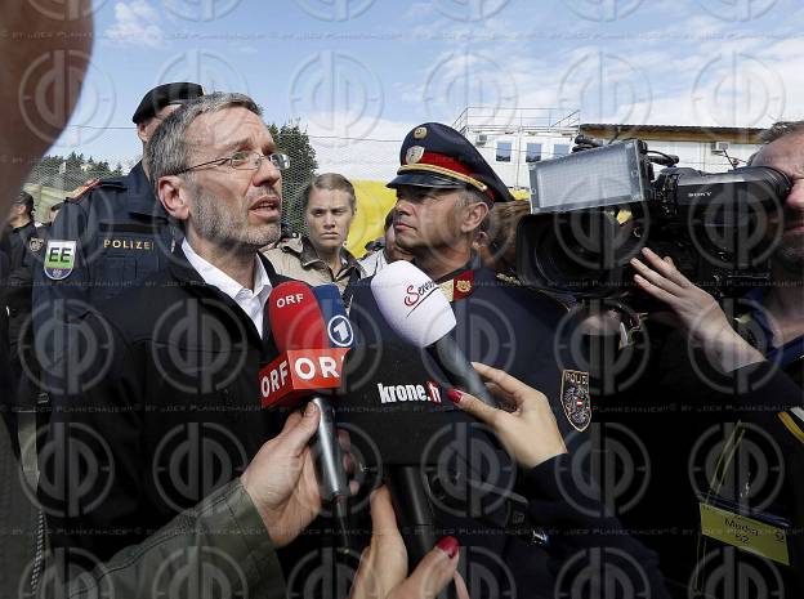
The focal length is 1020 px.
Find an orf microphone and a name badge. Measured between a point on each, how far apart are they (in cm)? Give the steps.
Orf microphone: pixel (307, 379), depth ≈ 100.3 cm
Name badge: pixel (745, 533), depth ≈ 129.7 cm
Difference in the image plane ≈ 57.5 cm
Depth difference = 129.7 - 100.3 = 29.4 cm
Straight-line distance = √(difference in the image plane² + depth difference²) = √(57.5² + 29.4²) = 64.6 cm
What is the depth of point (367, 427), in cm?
102.1
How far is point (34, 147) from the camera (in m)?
0.719
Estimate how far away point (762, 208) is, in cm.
124.1
